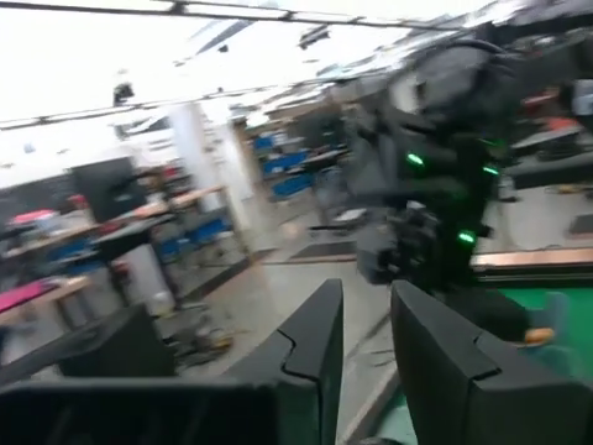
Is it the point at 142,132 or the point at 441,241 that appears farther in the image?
the point at 142,132

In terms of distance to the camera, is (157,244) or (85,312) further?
(157,244)

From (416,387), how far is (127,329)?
2.513m

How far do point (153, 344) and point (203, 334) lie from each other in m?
0.648

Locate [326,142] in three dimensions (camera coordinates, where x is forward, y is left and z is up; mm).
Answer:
(4603, -356, 915)

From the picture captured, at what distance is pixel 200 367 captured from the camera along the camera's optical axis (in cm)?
270.9

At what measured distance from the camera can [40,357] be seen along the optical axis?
7.329 feet

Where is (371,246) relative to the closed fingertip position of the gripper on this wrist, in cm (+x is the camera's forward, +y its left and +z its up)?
(21.8, -4.2, 0.0)

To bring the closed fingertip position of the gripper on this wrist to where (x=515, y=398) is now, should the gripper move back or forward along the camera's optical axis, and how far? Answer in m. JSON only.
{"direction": "back", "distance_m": 0.063}

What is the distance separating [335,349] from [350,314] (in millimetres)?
2806

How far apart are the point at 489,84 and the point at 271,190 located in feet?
16.194

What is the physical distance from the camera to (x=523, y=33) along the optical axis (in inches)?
38.82

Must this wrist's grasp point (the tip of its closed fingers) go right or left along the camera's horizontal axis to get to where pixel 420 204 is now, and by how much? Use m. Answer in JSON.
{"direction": "right", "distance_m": 0.082}

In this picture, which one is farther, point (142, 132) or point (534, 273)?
point (142, 132)

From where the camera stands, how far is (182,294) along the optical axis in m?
3.764

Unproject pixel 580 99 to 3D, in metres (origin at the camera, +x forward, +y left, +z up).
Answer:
(0.450, -0.340, 0.148)

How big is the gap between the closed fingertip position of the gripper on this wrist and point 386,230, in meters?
0.229

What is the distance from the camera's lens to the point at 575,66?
388 millimetres

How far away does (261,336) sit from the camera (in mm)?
2867

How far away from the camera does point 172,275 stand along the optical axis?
3.618 meters

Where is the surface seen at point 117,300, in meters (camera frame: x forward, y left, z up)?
(3.224, 1.382, -0.612)

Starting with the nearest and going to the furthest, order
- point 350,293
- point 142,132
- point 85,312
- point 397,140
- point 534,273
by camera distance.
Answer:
point 397,140 → point 534,273 → point 85,312 → point 350,293 → point 142,132

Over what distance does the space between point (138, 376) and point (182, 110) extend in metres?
3.490

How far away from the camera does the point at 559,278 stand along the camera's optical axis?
68.3cm

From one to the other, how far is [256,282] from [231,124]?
221.5 cm

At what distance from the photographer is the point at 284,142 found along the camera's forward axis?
5.130m

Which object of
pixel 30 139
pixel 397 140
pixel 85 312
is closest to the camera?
pixel 397 140
